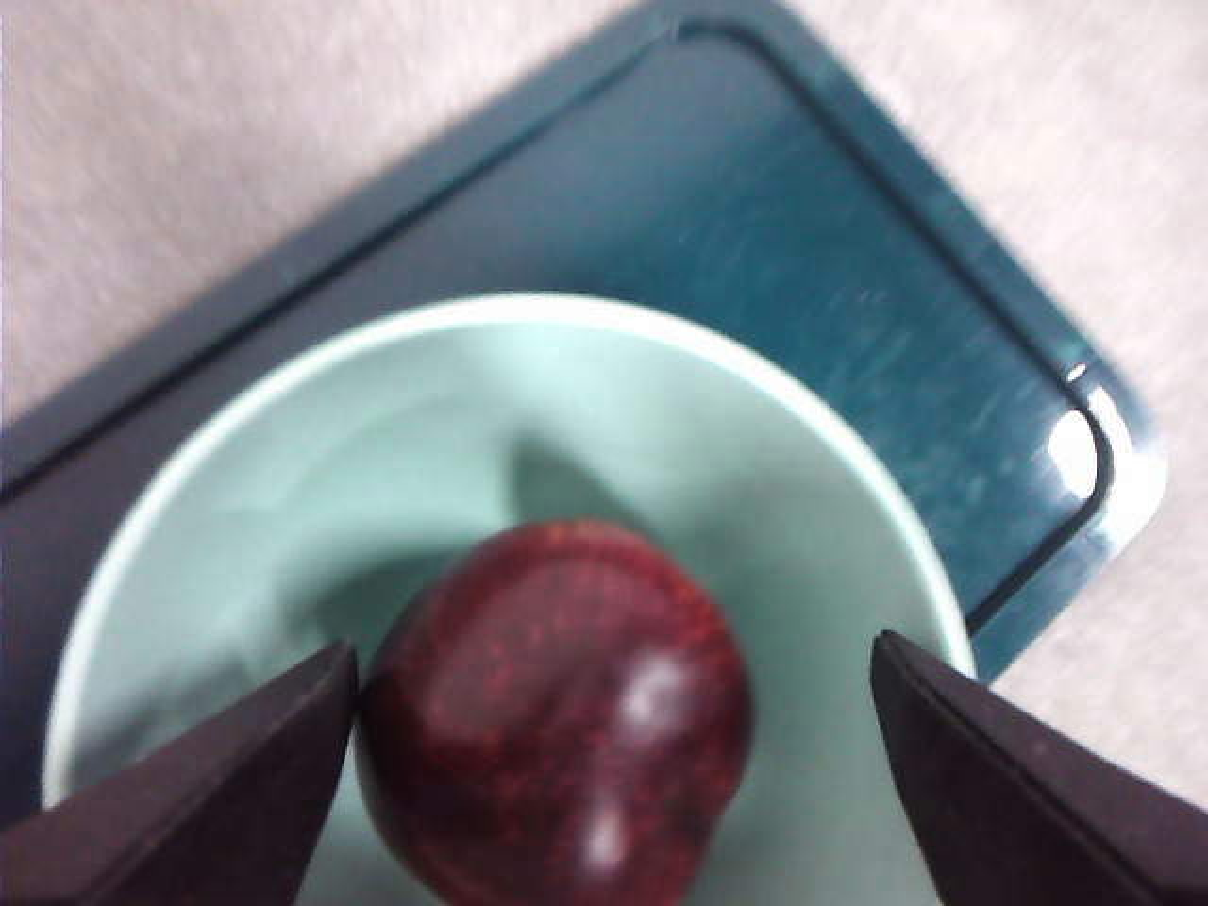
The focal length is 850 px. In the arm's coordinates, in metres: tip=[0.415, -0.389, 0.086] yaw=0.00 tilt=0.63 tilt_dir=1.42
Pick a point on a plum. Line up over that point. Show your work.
Plum: at (553, 710)
Going straight down, the gripper lands at: (625, 660)
Gap right in the picture ≈ -0.011 m
Gap up in the picture ≈ -0.006 m
Picture right, in the arm's axes = (cos(yaw), sin(yaw)) = (cos(0.00), sin(0.00)) = (1.000, 0.000)
Picture up, in the arm's axes = (-sin(yaw), cos(yaw)) = (0.000, 1.000)
Move = gap right * picture right + gap up * picture up = -0.011 * (1.000, 0.000) + (-0.006) * (0.000, 1.000) = (-0.011, -0.006) m
Target = tip + move = (0.415, -0.389) + (-0.011, -0.006) = (0.404, -0.395) m
Length of the move = sqrt((-0.011)^2 + (-0.006)^2) = 0.013 m
Already lined up (within 0.02 m)? 0.013 < 0.02, so yes
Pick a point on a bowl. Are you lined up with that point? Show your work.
Bowl: at (793, 491)
Going straight down, the gripper lands at: (625, 660)
Gap right in the picture ≈ 0.028 m
Gap up in the picture ≈ 0.027 m
Picture right, in the arm's axes = (cos(yaw), sin(yaw)) = (cos(0.00), sin(0.00)) = (1.000, 0.000)
Picture up, in the arm's axes = (-sin(yaw), cos(yaw)) = (0.000, 1.000)
Move = gap right * picture right + gap up * picture up = 0.028 * (1.000, 0.000) + 0.027 * (0.000, 1.000) = (0.028, 0.027) m
Target = tip + move = (0.415, -0.389) + (0.028, 0.027) = (0.443, -0.362) m
Length of the move = sqrt(0.028^2 + 0.027^2) = 0.039 m
Lined up (within 0.02 m)? 0.039 >= 0.02, so no
